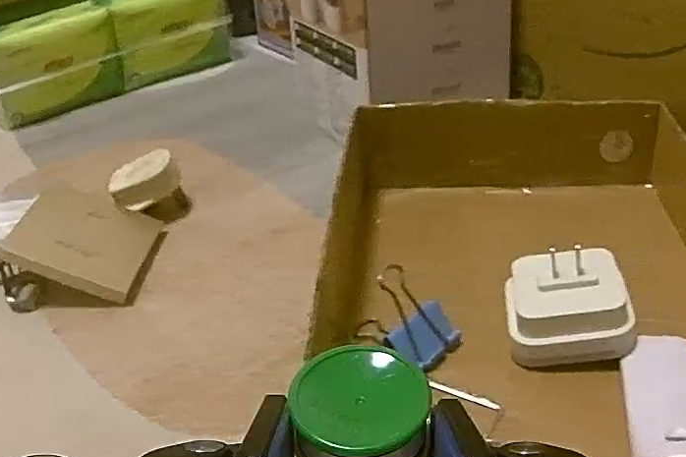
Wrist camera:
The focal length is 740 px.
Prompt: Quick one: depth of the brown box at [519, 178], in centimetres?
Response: ~49.8 centimetres.

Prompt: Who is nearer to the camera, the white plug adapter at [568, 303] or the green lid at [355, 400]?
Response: The green lid.

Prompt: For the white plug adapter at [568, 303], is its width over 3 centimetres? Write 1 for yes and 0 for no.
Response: 1

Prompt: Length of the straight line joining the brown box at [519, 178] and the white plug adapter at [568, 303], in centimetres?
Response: ~17.0 centimetres.

